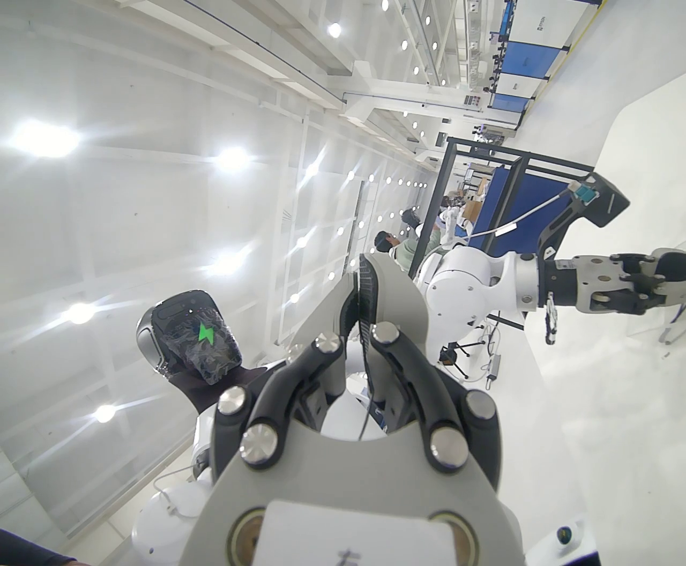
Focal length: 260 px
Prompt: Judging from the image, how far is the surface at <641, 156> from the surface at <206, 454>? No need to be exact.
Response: Measured in 3D, the distance from the surface at <641, 156> to the surface at <206, 454> is 96cm.

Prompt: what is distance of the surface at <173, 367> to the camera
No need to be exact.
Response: The camera's distance to the surface at <173, 367> comes out to 52cm.

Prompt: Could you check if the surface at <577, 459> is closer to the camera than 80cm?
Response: Yes

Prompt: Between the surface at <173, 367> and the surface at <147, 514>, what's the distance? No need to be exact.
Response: The real-world distance between the surface at <173, 367> and the surface at <147, 514> is approximately 27cm.

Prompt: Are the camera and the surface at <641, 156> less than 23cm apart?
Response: No

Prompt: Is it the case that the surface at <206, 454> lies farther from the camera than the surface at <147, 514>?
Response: Yes

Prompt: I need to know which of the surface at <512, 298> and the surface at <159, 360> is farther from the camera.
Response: Ranking the surface at <512, 298> and the surface at <159, 360> by depth, the farther comes out as the surface at <159, 360>.

